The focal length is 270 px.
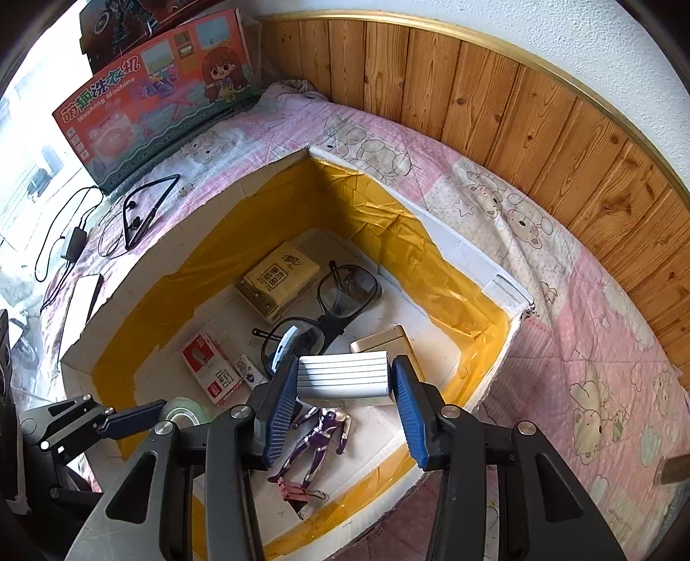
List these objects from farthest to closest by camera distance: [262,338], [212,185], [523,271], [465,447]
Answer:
1. [212,185]
2. [523,271]
3. [262,338]
4. [465,447]

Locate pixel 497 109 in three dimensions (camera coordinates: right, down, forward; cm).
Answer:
(22.9, -27.4, 27.9)

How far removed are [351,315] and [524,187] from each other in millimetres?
366

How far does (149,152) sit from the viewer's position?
0.44 meters

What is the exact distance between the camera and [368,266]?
27.4 cm

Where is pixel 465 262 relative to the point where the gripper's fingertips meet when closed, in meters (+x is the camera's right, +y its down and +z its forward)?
(0.081, -0.057, 0.039)

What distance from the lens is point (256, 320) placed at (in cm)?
26.3

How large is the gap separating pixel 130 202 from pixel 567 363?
0.72m

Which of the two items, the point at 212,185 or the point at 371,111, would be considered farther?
the point at 371,111

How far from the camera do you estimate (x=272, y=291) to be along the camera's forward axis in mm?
249

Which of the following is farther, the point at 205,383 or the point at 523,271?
the point at 523,271

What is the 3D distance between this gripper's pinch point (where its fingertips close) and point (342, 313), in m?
0.12

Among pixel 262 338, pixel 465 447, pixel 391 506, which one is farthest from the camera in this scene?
pixel 262 338

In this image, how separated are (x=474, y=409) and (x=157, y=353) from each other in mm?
286

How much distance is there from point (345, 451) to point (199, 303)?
19.8cm

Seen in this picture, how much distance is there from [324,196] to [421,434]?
0.23m

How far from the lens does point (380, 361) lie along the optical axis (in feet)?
0.37

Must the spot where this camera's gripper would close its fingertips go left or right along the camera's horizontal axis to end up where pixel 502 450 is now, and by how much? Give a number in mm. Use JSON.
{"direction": "right", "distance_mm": 48}

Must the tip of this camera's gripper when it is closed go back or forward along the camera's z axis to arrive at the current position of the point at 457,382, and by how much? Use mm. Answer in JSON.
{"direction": "forward", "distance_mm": 59}

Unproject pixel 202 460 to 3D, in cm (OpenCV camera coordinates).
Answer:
(-4.5, 5.3, 6.2)

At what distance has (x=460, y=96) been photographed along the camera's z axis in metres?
0.30

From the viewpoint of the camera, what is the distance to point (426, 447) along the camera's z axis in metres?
0.07

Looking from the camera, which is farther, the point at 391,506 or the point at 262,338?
the point at 262,338

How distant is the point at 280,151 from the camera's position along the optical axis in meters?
0.39

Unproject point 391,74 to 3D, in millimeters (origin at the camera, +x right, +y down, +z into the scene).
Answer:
(83, -386, 348)

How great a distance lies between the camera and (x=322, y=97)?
473 mm

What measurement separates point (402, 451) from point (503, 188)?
15.56 inches
